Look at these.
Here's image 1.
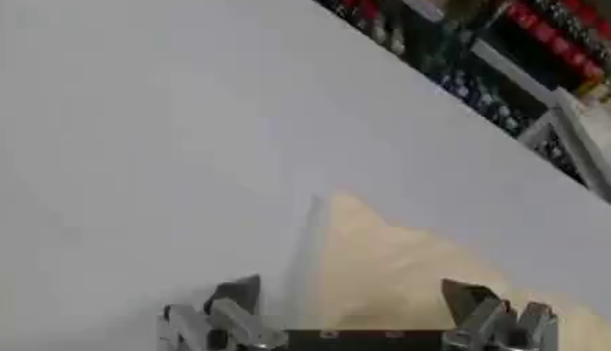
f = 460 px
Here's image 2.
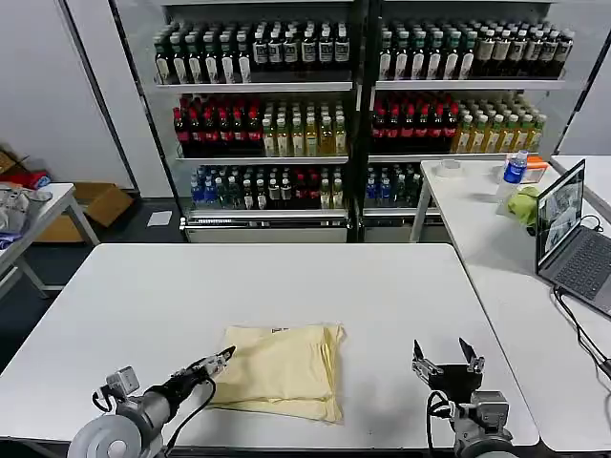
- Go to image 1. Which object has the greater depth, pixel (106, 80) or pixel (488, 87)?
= pixel (488, 87)
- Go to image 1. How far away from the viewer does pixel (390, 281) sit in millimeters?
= 288
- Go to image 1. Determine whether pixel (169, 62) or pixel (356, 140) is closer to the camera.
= pixel (169, 62)
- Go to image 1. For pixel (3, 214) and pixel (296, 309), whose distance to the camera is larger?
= pixel (296, 309)
